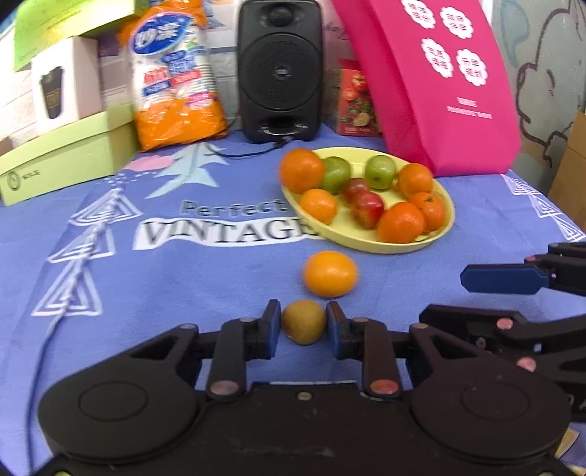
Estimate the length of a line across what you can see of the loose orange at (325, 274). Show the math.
Actual size ≈ 3.8 cm
Endpoints: (303, 274), (358, 274)
Size in pixels = 358 − 303 = 55 px
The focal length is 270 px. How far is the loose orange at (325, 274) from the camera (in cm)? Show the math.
Distance = focal length × actual size ÷ size in pixels = 270 × 3.8 ÷ 55 = 18.7 cm
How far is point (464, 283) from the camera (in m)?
0.160
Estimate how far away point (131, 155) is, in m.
0.355
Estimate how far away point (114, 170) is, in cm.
31.0
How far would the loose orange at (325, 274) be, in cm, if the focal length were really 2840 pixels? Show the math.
Distance = focal length × actual size ÷ size in pixels = 2840 × 3.8 ÷ 55 = 196.2 cm
